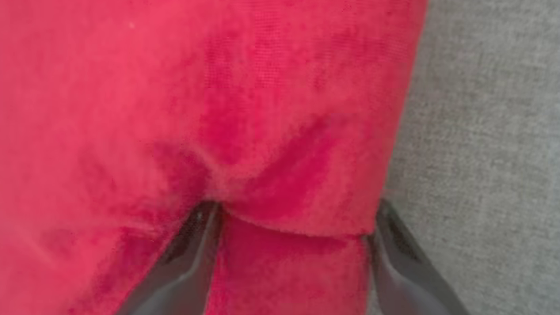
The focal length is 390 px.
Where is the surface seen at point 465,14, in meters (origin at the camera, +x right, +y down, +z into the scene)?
(0.040, -0.031, 0.086)

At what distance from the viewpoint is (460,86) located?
3.40 inches

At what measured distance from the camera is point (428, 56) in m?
0.09

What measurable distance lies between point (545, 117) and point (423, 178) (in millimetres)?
28

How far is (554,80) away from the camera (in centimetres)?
7.9

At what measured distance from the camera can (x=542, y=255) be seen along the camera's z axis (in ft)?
0.26

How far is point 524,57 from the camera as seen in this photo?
81 mm

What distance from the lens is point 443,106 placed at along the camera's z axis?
8.8 cm

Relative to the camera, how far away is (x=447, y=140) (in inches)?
3.44

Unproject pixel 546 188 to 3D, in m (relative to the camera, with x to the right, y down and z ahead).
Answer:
(0.057, 0.007, 0.080)

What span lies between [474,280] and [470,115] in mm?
38

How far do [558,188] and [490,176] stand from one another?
0.54 inches

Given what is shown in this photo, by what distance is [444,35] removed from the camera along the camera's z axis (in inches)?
3.44

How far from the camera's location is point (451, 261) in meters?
0.09

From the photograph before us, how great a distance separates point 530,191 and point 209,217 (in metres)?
0.07

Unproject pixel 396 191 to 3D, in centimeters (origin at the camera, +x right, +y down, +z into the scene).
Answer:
(2.8, 0.8, 9.2)

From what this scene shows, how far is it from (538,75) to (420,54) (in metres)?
0.03
